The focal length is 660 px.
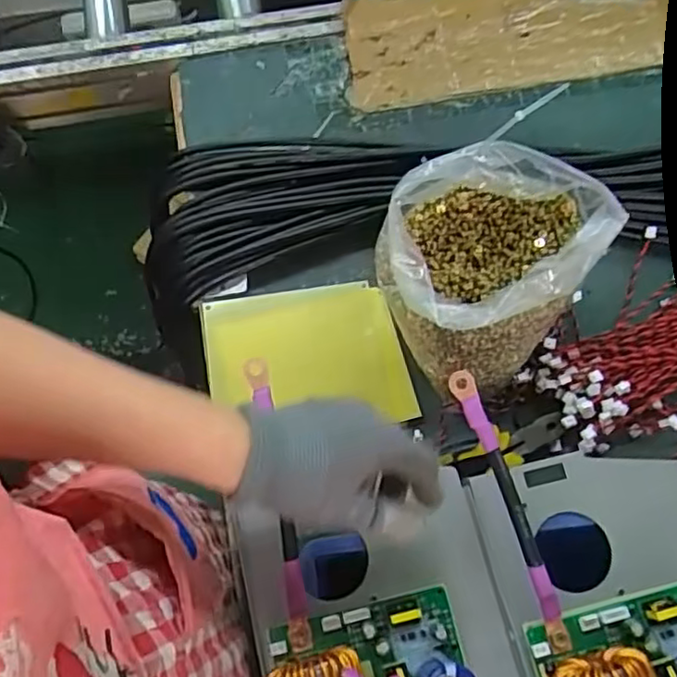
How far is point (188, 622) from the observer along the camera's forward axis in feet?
1.224

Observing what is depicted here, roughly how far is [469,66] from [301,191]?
240mm

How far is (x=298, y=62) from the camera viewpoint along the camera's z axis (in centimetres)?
68.3

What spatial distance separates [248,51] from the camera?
0.691 metres

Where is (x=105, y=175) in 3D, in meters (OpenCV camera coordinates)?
(-0.522, -0.367, 1.491)

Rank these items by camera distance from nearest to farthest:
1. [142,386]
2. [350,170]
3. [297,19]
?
1. [142,386]
2. [350,170]
3. [297,19]

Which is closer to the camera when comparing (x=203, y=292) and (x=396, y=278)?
(x=396, y=278)

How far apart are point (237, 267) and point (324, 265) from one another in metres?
0.082

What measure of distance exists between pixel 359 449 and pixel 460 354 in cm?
17.6

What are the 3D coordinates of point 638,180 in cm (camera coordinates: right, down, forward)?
(28.5, -15.0, 63.1)

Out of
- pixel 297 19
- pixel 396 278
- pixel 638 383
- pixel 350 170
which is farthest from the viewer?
pixel 297 19

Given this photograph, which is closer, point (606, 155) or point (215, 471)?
point (215, 471)

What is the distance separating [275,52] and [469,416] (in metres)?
0.446

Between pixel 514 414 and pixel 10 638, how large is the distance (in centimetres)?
46.4

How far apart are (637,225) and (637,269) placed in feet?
0.135

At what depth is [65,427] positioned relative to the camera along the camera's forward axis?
0.332 metres

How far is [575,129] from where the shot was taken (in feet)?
2.186

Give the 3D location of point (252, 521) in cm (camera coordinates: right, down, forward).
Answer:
(-6.2, 13.3, 48.3)

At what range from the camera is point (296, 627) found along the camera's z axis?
439mm

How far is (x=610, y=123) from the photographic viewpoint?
2.206 ft

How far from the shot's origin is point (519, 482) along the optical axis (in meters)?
0.482

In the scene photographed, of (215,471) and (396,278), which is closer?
(215,471)

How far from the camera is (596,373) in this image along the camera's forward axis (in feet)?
1.835
